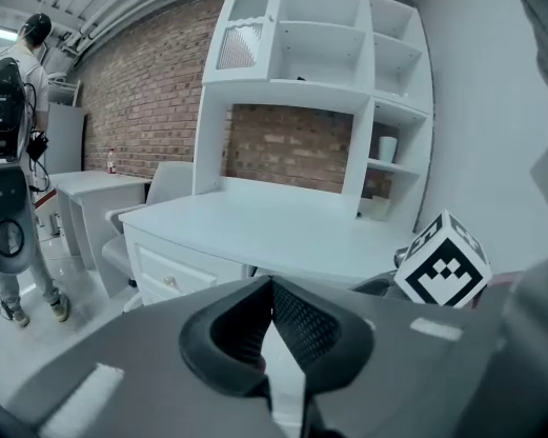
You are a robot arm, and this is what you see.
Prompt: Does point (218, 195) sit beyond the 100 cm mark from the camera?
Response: no

